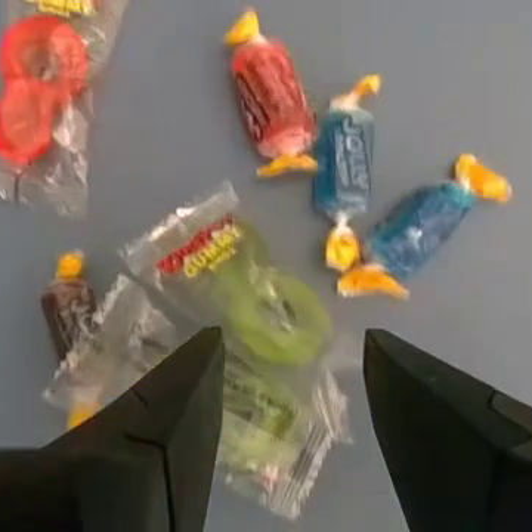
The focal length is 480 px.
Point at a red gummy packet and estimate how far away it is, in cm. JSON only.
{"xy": [34, 96], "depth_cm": 14.1}
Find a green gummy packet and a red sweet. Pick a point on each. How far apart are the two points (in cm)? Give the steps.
Green gummy packet: at (250, 314), depth ≈ 13.5 cm
Red sweet: at (269, 96), depth ≈ 14.1 cm
Offset across the image ≈ 6.4 cm
Depth offset = 14.1 - 13.5 = 0.6 cm
Straight-line distance = √(offset across the image² + depth offset²) = √(6.4² + 0.6²) = 6.4 cm
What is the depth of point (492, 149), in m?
0.148
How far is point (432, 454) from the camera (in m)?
0.074
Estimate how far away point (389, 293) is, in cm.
14.2
